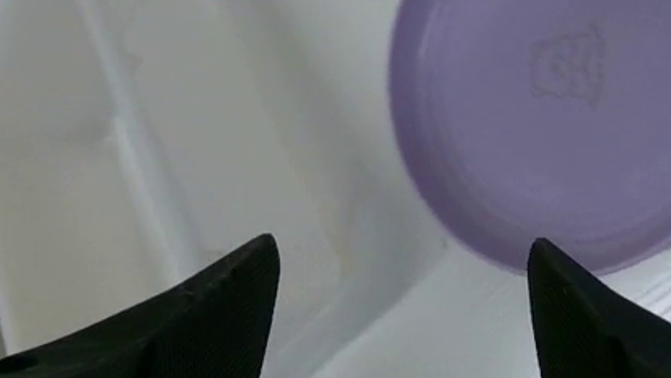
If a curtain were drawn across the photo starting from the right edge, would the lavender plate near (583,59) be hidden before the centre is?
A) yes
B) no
A)
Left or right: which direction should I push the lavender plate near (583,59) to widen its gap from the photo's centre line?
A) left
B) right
B)
